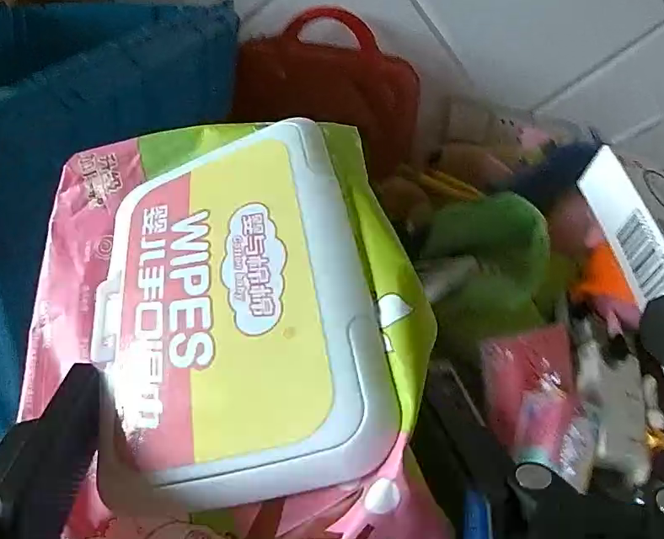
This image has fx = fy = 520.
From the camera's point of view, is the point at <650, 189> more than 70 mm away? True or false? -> True.
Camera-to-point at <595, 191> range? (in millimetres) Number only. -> 185
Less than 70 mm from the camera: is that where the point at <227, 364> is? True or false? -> False.
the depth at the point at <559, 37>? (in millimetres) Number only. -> 768
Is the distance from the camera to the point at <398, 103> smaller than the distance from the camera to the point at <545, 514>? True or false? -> False.
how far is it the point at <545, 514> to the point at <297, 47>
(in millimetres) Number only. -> 745
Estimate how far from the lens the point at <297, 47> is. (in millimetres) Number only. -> 716
